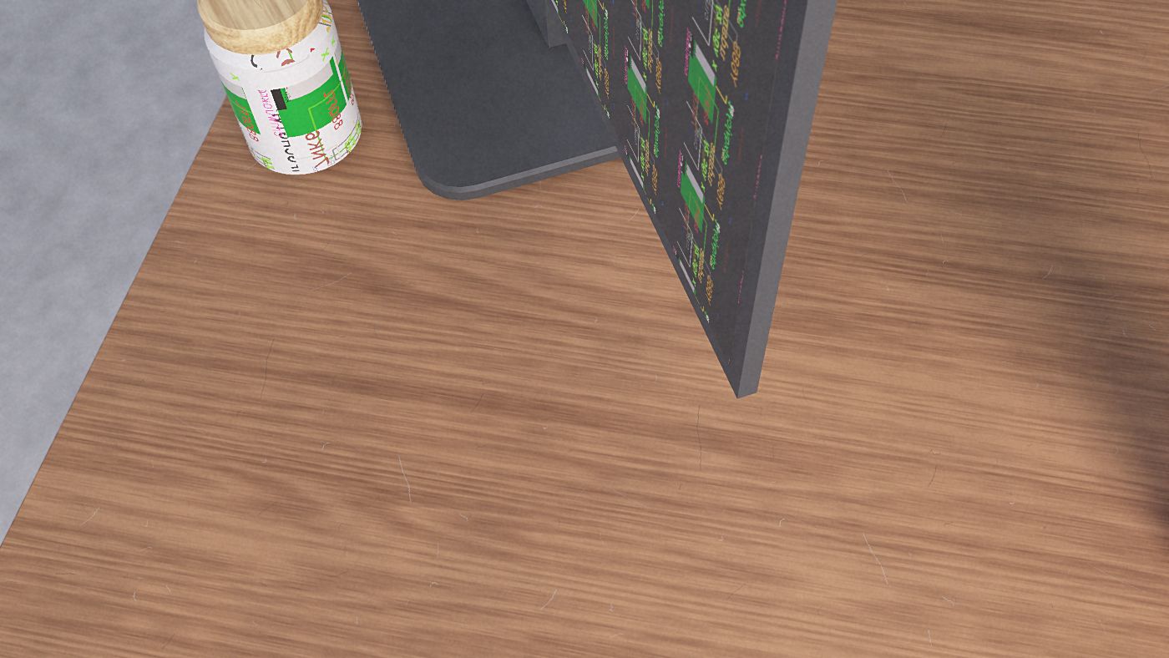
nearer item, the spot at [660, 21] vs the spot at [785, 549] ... The spot at [660, 21]
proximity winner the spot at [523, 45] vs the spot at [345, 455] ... The spot at [345, 455]
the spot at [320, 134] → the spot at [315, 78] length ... 3 cm
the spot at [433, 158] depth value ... 58 cm
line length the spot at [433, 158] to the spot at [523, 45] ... 9 cm
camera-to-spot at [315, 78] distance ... 53 cm
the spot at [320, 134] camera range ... 56 cm
